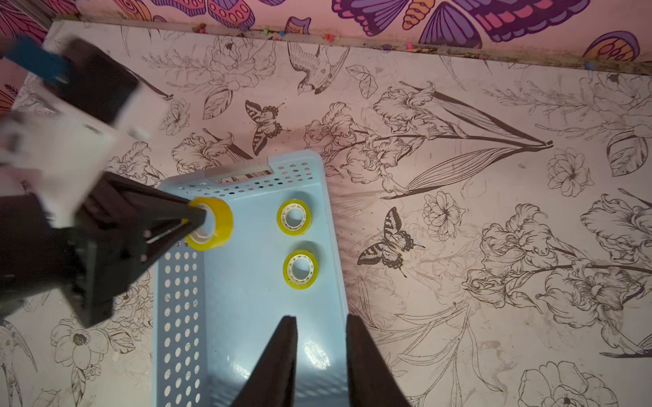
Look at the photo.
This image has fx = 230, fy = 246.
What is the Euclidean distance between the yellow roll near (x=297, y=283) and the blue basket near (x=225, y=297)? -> 4.4 in
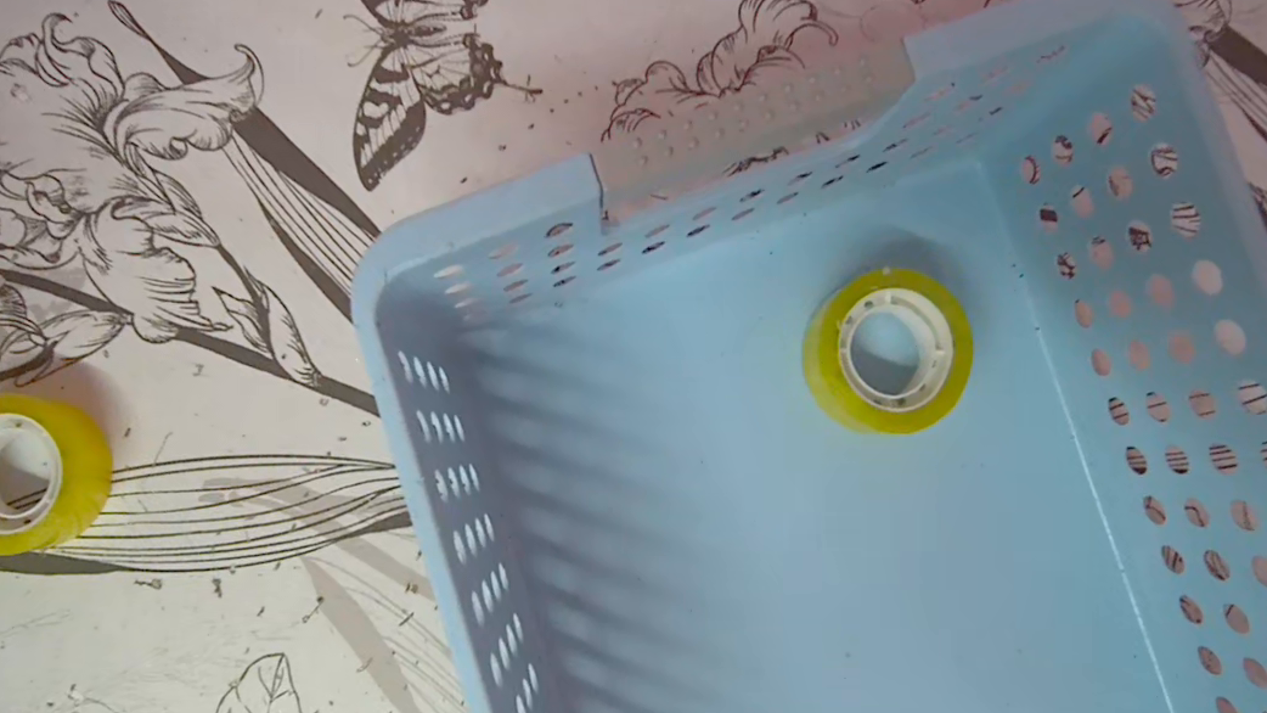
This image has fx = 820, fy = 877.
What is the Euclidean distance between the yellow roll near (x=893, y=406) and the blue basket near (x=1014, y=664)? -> 3.6 in
